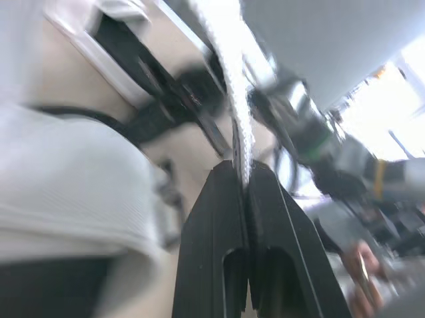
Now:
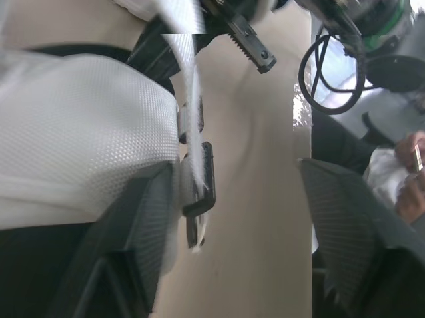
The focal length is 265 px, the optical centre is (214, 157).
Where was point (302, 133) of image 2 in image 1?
hidden
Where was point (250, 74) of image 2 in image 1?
[215, 164]
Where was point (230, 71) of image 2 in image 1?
[198, 159]
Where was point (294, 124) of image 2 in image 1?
hidden
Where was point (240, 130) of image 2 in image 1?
hidden
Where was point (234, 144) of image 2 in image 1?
hidden
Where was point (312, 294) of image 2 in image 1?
out of view
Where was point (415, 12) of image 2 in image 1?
[341, 138]
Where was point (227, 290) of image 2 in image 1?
out of view
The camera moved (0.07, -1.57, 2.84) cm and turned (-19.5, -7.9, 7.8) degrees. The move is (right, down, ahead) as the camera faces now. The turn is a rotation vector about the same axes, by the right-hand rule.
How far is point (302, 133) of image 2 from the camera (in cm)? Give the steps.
In image 1: hidden, so can't triangulate
Depth ~ 29.6 cm
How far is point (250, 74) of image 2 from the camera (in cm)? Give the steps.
In image 1: (215, 164)
Lens distortion: small
Corrected for the turn = (215, 164) rotated by (19.5, 7.9, -7.8) degrees = (248, 68)
Disparity in y = 68 - 74 = -6 px, too small to triangulate
Depth ~ 30.3 cm
